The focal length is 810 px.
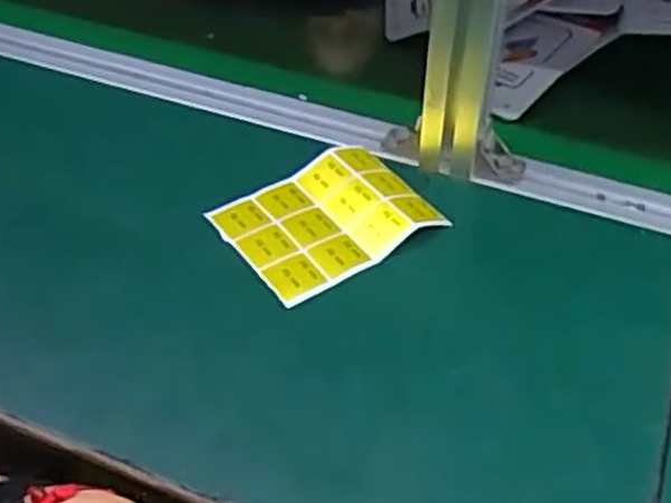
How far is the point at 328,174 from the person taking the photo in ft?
1.871

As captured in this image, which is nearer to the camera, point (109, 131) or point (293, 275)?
point (293, 275)

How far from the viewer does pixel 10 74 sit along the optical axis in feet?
2.236

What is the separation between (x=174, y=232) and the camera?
578mm

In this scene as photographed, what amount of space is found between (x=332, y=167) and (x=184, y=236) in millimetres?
115

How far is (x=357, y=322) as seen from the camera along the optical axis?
492mm

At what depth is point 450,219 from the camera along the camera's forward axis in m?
0.545

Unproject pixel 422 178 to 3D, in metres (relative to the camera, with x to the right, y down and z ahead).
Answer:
(0.063, -0.053, 0.588)

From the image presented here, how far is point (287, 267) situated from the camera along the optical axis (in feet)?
1.678

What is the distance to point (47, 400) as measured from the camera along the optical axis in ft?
1.539

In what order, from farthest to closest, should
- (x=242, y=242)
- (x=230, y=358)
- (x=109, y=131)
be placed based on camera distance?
(x=109, y=131) → (x=242, y=242) → (x=230, y=358)

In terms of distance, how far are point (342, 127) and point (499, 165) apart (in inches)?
4.91

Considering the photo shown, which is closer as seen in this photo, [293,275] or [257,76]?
[293,275]

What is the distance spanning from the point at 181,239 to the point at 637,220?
0.314m

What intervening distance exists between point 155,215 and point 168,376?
0.168 m

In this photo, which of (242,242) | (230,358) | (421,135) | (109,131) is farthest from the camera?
(109,131)

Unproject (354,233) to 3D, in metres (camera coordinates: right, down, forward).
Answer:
(0.013, -0.012, 0.536)

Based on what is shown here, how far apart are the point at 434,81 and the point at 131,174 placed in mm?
245

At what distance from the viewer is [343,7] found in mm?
777

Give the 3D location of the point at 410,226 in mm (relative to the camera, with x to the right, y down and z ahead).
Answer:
(48, -16, 526)

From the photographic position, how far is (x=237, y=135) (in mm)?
630

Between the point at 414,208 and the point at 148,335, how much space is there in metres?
0.191

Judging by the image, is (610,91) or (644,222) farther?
(610,91)
